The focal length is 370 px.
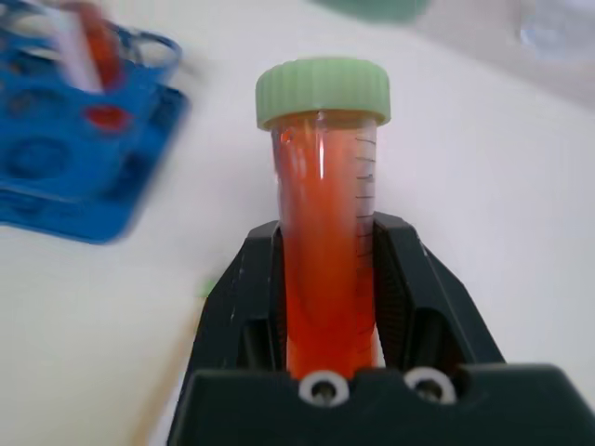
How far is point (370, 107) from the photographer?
83 mm

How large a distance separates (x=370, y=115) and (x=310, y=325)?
52 millimetres

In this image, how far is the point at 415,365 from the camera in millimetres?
69

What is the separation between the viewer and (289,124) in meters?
0.083

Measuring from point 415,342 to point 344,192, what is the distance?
0.035 metres

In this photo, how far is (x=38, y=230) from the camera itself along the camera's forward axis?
0.190 m

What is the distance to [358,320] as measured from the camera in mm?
90

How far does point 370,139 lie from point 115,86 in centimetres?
16.5

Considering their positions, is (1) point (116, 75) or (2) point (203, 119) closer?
(1) point (116, 75)

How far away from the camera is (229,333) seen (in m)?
0.063

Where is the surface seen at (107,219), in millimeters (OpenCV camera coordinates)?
(-99, -1, 196)

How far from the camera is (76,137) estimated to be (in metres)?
0.182

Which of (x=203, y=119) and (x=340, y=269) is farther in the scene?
(x=203, y=119)

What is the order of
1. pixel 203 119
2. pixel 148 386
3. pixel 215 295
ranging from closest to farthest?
pixel 215 295, pixel 148 386, pixel 203 119

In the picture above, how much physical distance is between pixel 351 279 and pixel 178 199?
15.6 cm

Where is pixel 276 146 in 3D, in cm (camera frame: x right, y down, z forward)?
(-0.4, -1.8, 8.8)

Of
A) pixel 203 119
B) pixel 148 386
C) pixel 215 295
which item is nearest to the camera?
pixel 215 295

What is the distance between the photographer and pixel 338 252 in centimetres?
8.6

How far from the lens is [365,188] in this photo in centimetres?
8.8

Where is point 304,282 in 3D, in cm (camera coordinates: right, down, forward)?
(0.3, 1.5, 8.9)

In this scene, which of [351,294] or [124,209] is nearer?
[351,294]

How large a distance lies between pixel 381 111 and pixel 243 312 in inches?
2.17

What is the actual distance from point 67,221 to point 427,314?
0.191 m
